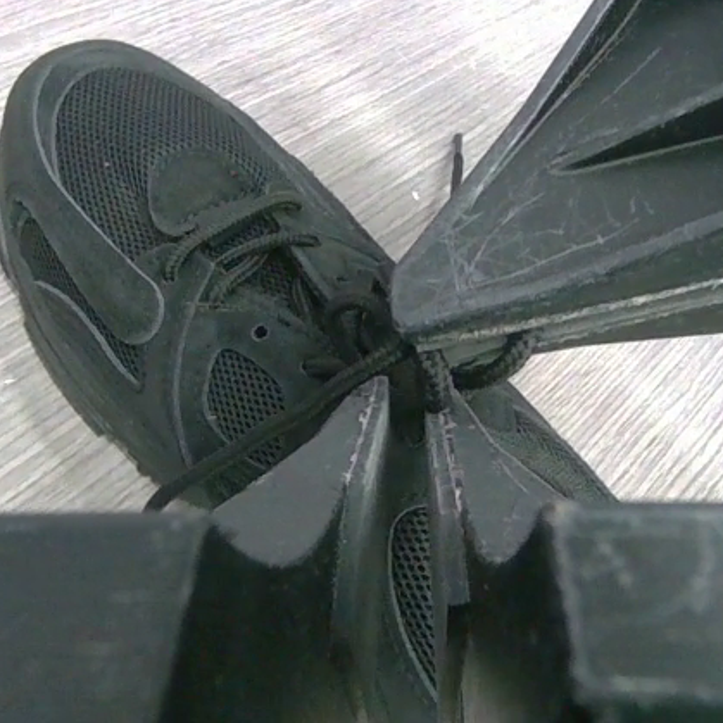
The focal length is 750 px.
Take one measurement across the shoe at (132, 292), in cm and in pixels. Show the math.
Physical size ≈ 9.4 cm
Edges: (56, 379), (270, 138)
Apparent size = √((270 - 56)² + (379 - 138)²) = 322 px
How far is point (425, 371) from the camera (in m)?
0.138
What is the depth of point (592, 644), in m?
0.032
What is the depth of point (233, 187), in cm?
20.6
